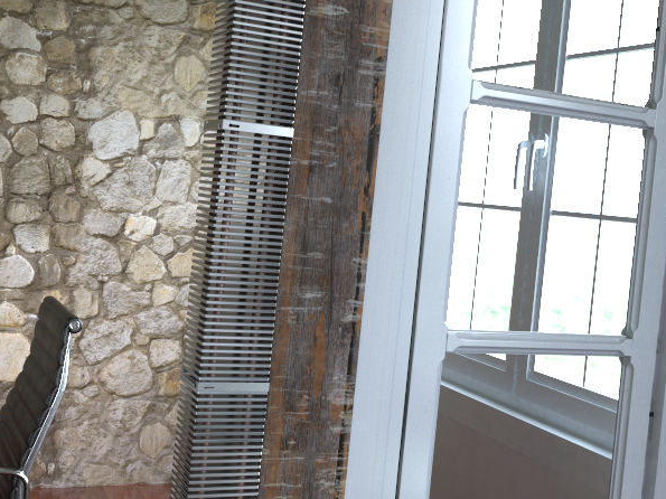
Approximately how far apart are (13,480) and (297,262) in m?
1.27

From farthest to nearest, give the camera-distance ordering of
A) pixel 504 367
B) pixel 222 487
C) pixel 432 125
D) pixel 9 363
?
pixel 9 363 > pixel 504 367 > pixel 432 125 > pixel 222 487

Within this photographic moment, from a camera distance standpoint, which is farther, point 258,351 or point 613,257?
point 613,257

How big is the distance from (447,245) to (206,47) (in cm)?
305

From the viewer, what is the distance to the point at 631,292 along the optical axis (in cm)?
186

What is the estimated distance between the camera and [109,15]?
4314 mm

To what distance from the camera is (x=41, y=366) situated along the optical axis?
2.68 meters

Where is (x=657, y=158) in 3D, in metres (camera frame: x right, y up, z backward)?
(0.61, 0.17, -1.83)

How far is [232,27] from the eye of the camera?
1.48 meters

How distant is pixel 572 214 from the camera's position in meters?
1.79

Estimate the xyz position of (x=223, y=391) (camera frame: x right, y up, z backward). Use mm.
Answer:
(-166, -215, -1526)

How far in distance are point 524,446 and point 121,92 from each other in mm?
3049

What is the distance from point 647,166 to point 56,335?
5.07ft

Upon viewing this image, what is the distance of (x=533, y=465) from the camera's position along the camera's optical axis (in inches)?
71.0

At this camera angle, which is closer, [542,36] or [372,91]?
[372,91]

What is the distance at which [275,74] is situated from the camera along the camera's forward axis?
5.01 ft

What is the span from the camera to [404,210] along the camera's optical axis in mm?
1640

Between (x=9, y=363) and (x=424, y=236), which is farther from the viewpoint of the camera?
(x=9, y=363)

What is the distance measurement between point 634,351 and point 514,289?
11.4 inches

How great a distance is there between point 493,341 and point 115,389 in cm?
306

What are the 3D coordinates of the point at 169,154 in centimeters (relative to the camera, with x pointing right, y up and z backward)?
(-73, 43, -447)

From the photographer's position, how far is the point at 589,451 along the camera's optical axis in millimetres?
1850

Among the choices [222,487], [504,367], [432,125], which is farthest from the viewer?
[504,367]
